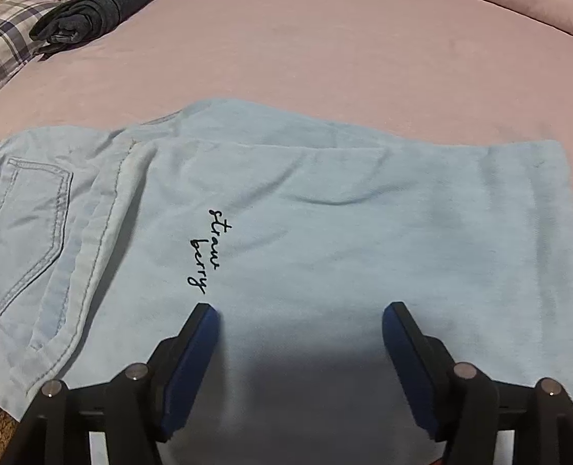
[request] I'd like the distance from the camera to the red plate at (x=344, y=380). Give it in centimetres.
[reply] There isn't a red plate in this view.
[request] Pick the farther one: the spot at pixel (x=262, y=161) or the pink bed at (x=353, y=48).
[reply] the pink bed at (x=353, y=48)
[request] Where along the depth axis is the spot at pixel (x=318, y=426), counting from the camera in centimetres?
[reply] 9.7cm
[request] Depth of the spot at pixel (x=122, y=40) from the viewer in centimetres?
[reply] 33.7cm
